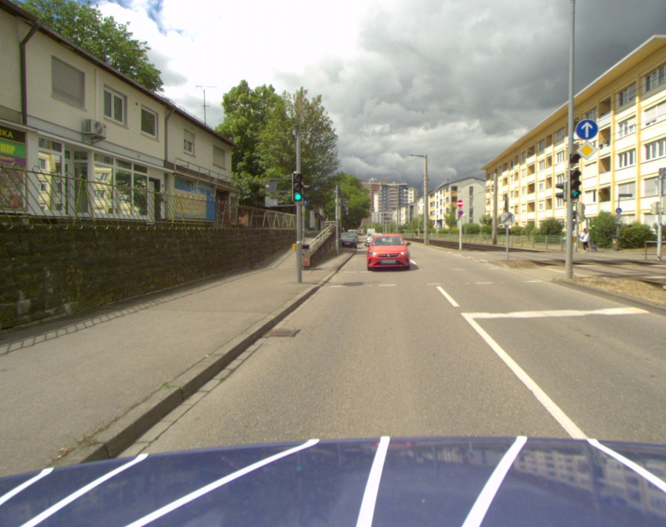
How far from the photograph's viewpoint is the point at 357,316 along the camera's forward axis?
8.21 meters

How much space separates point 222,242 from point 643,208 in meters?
30.9

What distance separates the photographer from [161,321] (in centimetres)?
763

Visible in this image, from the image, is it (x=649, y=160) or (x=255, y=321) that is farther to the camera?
(x=649, y=160)

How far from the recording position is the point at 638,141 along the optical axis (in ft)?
91.0

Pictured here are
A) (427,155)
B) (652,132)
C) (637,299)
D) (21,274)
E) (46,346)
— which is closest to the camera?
(46,346)

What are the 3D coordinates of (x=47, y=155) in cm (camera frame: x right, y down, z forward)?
(-893, -347, 1401)

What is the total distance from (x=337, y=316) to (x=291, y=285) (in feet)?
14.2

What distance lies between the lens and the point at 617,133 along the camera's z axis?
31.0 metres

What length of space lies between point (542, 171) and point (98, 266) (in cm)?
5314

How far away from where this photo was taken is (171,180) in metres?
21.9

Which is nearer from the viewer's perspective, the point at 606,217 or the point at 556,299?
the point at 556,299

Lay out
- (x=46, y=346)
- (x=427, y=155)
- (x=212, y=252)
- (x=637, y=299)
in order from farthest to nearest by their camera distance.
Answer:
(x=427, y=155) > (x=212, y=252) > (x=637, y=299) > (x=46, y=346)

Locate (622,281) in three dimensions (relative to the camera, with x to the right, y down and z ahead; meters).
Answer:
(8.71, 0.57, 11.10)

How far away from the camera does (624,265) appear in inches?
683

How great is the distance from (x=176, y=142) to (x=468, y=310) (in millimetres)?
19834

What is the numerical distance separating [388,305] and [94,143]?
1379 centimetres

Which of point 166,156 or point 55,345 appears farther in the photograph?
point 166,156

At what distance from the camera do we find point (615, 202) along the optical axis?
3157 cm

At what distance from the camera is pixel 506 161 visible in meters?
66.5

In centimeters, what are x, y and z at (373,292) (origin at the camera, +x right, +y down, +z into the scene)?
(120, 79, 1119)

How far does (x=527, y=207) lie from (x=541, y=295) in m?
51.9

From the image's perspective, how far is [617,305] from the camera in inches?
292
